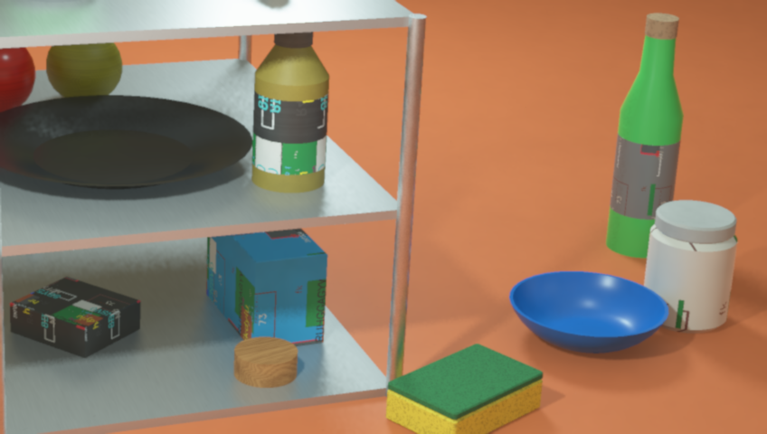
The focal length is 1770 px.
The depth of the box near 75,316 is 143 centimetres.
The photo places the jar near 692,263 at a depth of 152 centimetres.
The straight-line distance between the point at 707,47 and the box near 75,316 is 125 centimetres.
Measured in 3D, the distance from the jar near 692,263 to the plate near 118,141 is 50 centimetres.
